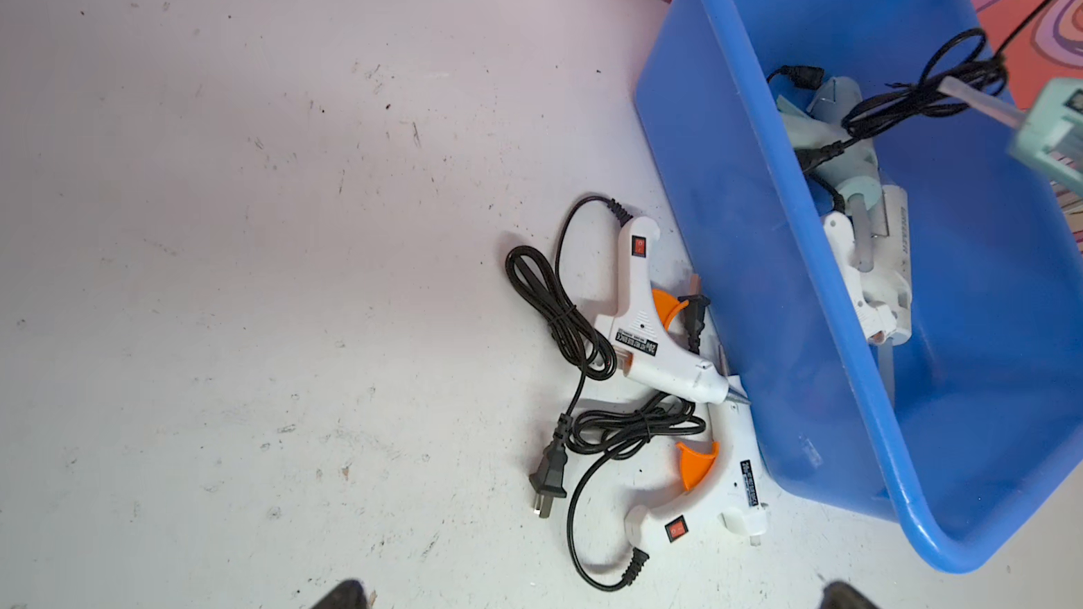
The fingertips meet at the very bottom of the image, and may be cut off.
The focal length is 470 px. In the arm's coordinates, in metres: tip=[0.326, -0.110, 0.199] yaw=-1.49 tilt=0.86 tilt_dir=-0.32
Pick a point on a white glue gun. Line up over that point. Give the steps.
White glue gun: at (659, 362)
Where the gripper would land: (451, 538)
Error right in the image ~ 0.120 m
Error up in the image ~ 0.100 m
Image right, in the arm's axes = (cos(yaw), sin(yaw)) = (cos(-1.49), sin(-1.49)) = (0.081, -0.997)
Image up, in the arm's axes = (-sin(yaw), cos(yaw)) = (0.997, 0.081)
Move = error right * image right + error up * image up = 0.120 * (0.081, -0.997) + 0.100 * (0.997, 0.081) = (0.109, -0.112) m
Target = tip + move = (0.326, -0.110) + (0.109, -0.112) = (0.435, -0.222) m
Distance to move = sqrt(0.109**2 + (-0.112)**2) = 0.156 m
Already lined up (within 0.02 m)? 0.156 >= 0.02, so no
